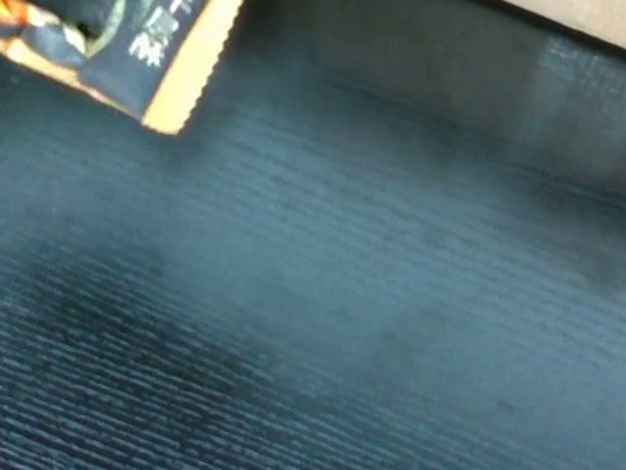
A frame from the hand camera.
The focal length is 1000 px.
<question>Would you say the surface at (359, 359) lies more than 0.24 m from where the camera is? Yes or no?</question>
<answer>yes</answer>
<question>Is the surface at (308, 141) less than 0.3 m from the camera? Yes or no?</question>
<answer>no</answer>
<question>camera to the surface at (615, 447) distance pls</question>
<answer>about 0.36 m</answer>
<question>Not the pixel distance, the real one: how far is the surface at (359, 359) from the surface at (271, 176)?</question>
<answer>about 0.08 m</answer>
